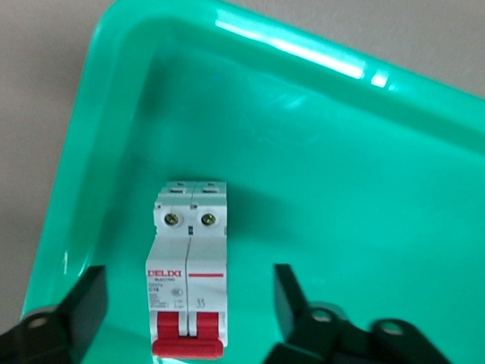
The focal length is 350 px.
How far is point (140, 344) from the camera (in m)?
0.236
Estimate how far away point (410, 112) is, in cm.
17.7
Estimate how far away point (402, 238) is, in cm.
21.1
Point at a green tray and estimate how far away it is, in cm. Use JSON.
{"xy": [130, 68], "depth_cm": 17.9}
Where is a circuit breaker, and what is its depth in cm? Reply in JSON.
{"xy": [189, 279], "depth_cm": 14.8}
